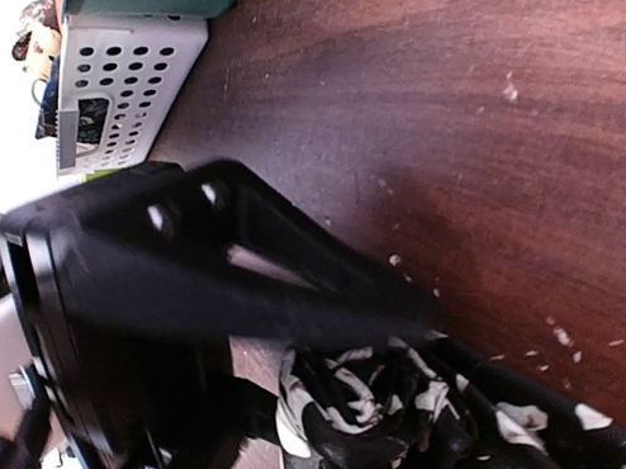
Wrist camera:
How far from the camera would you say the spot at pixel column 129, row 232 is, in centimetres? 8.3 centimetres
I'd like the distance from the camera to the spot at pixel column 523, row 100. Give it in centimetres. 7.9 centimetres
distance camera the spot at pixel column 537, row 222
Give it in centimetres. 7.9 centimetres
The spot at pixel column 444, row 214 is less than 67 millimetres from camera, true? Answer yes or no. No
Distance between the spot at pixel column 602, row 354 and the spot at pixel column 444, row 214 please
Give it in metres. 0.049 metres
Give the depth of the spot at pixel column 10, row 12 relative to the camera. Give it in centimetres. 51.3 centimetres
